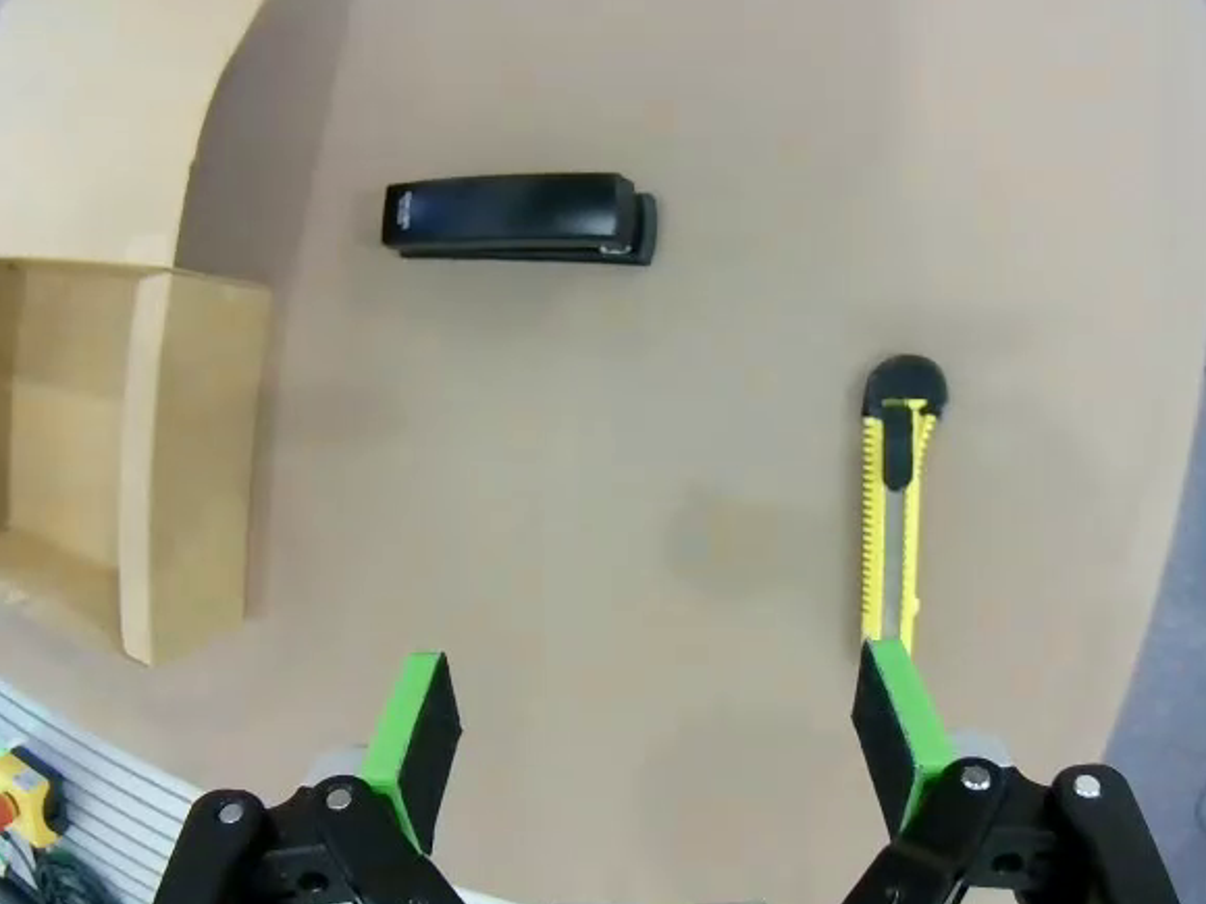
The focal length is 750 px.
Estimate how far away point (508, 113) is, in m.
0.329
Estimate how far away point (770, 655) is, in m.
0.339
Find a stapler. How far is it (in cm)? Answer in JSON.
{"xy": [518, 219], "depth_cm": 28.7}
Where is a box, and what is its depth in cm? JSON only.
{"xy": [188, 464], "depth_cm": 30.1}
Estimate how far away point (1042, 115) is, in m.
0.304
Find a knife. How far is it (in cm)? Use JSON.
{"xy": [890, 518], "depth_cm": 32.4}
